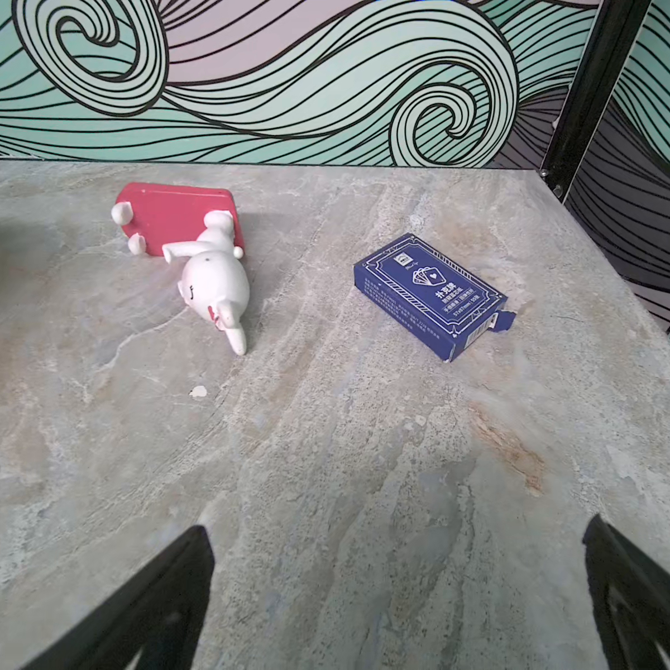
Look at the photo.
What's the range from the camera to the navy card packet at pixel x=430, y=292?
approximately 25.8 centimeters
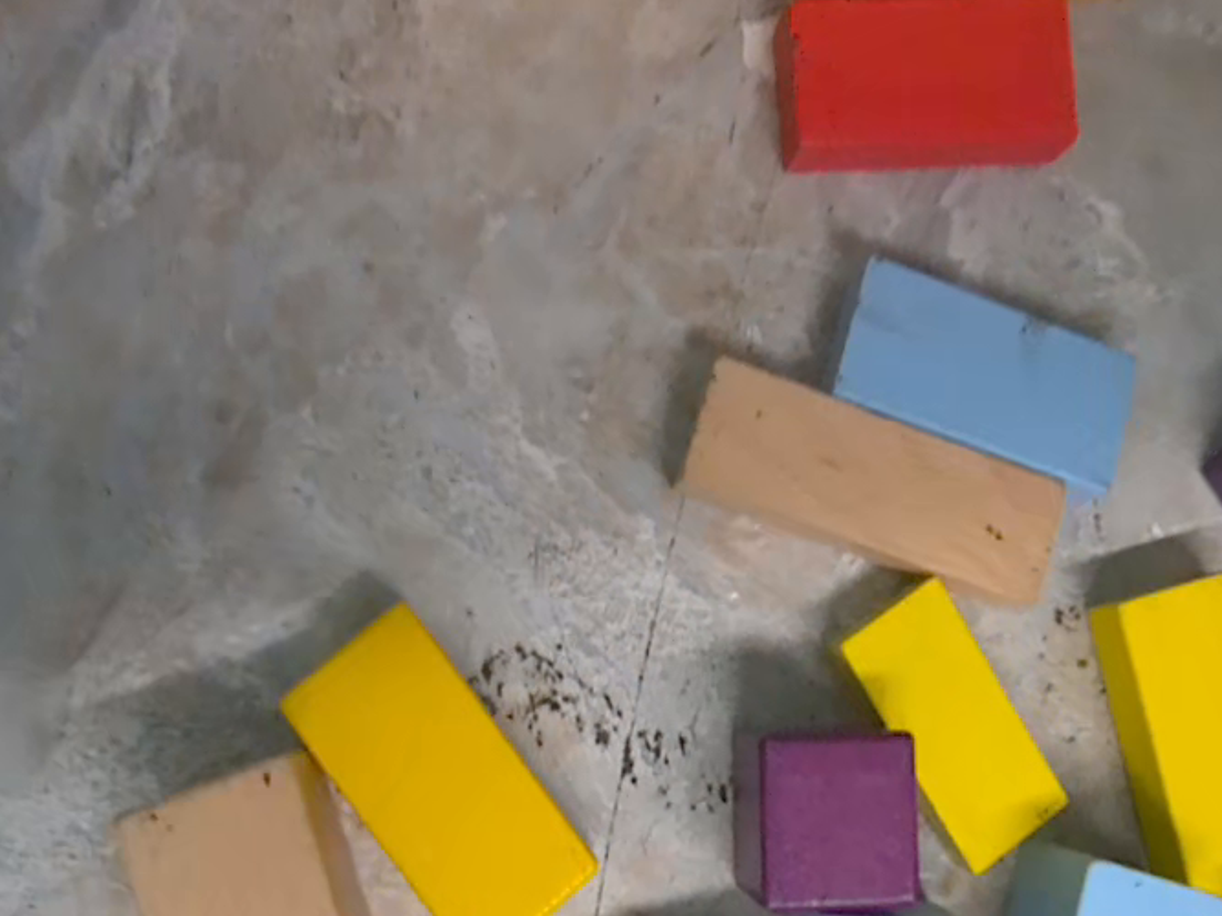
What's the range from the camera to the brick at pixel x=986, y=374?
approximately 24.8 centimeters
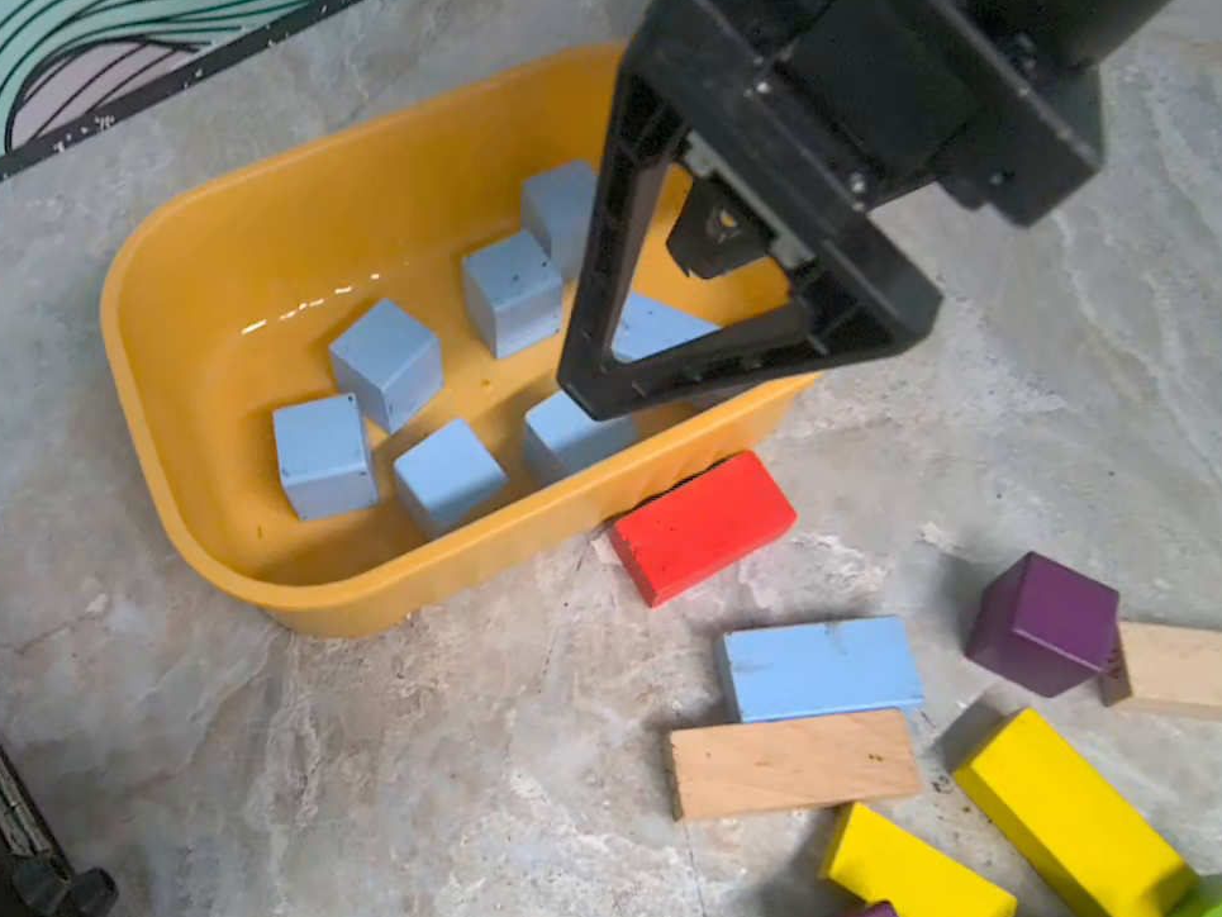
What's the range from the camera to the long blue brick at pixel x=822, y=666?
approximately 28.1 centimeters
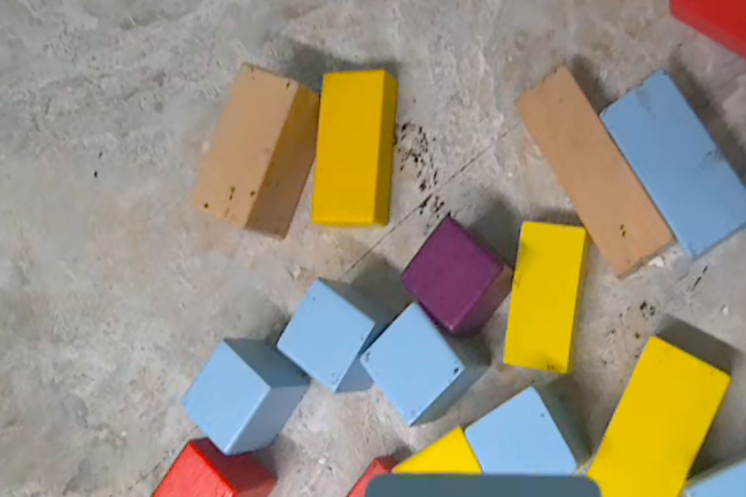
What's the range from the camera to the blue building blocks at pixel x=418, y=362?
approximately 27.5 centimeters
